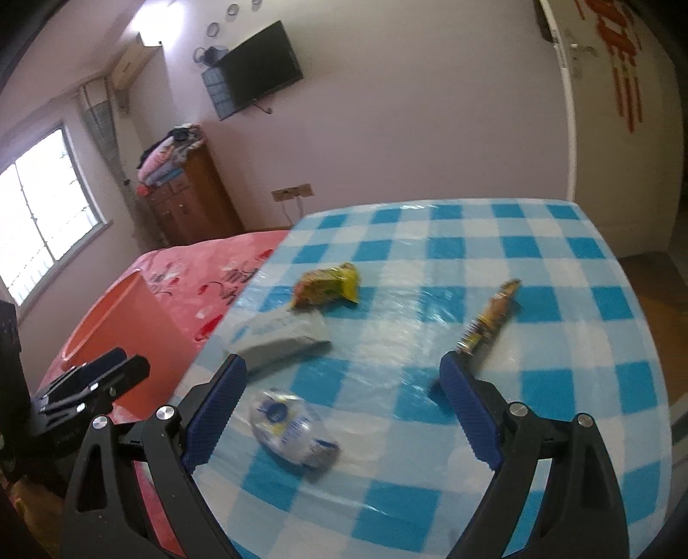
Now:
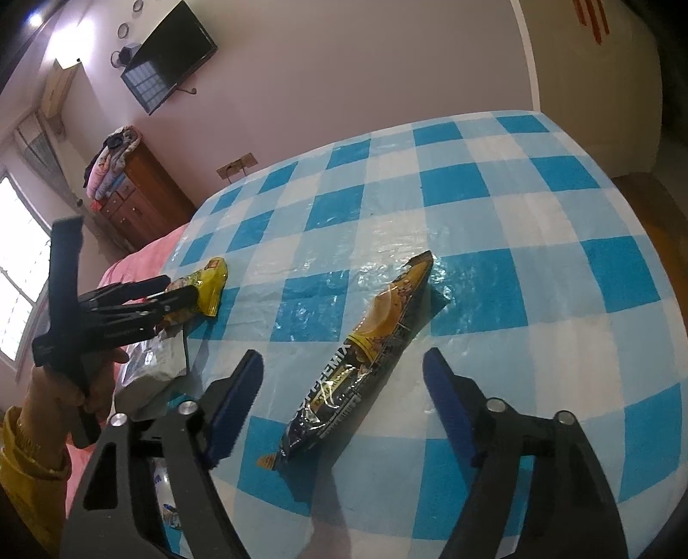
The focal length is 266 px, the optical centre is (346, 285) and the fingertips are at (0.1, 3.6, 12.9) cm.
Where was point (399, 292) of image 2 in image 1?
[503, 297]
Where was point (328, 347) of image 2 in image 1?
[461, 325]
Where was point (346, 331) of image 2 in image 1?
[469, 317]
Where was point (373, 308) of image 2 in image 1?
[489, 304]
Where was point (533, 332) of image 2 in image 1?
[566, 325]
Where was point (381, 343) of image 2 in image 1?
[495, 322]
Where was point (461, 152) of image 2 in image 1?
[524, 227]
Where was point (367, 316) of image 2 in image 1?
[487, 308]
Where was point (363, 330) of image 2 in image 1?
[486, 314]
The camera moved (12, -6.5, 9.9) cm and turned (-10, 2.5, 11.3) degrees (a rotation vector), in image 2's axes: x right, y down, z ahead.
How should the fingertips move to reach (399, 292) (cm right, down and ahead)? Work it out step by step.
Same point in image 1: (503, 297)
Lens distortion: too large to triangulate
Estimated depth: about 14.6 cm
Right of the camera = (x - centre x) * depth / focal length = (399 - 346) * 14.6 / 266 = 2.9 cm
Down from the camera = (y - centre y) * depth / focal length = (292 - 285) * 14.6 / 266 = 0.4 cm
From the fingertips = (right, down, depth) - fingertips = (2.9, 0.4, 14.6) - (0.1, 3.6, 12.9) = (2.8, -3.2, 1.7) cm
Between the fingers? no
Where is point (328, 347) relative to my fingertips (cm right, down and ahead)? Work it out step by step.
Same point in image 1: (461, 325)
Lens distortion: too large to triangulate
Estimated depth: about 16.4 cm
Right of the camera = (x - centre x) * depth / focal length = (328 - 346) * 16.4 / 266 = -1.1 cm
Down from the camera = (y - centre y) * depth / focal length = (347 - 285) * 16.4 / 266 = 3.8 cm
From the fingertips = (right, down, depth) - fingertips = (-1.1, 3.8, 16.4) - (0.1, 3.6, 12.9) = (-1.2, 0.2, 3.5) cm
Between the fingers? no
